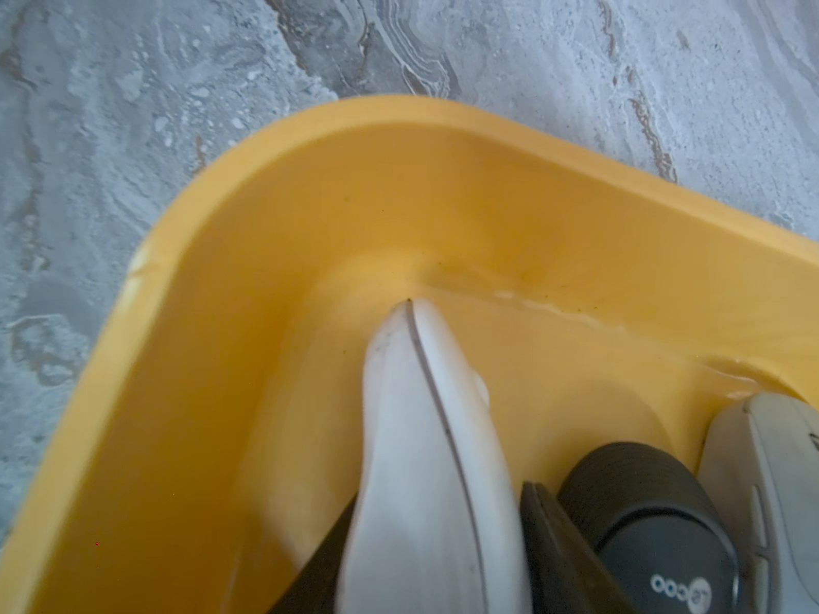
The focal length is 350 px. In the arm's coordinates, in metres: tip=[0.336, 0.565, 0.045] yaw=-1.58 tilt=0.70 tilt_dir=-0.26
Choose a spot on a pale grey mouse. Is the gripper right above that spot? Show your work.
Pale grey mouse: pixel (794, 508)
Going straight down, the gripper lands at: (443, 479)
Error right in the picture ≈ 0.102 m
Error up in the picture ≈ -0.004 m
Picture right, in the arm's axes = (cos(yaw), sin(yaw)) = (cos(-1.58), sin(-1.58)) = (-0.009, -1.000)
Picture up, in the arm's axes = (-sin(yaw), cos(yaw)) = (1.000, -0.009)
Move = error right × picture right + error up × picture up = 0.102 × (-0.009, -1.000) + (-0.004) × (1.000, -0.009) = (-0.005, -0.102) m
New position = tip + move = (0.336, 0.565) + (-0.005, -0.102) = (0.331, 0.463) m
Length of the move = √((-0.005)² + (-0.102)²) = 0.102 m
Lined up (within 0.02 m)? 0.102 ≥ 0.02, so no
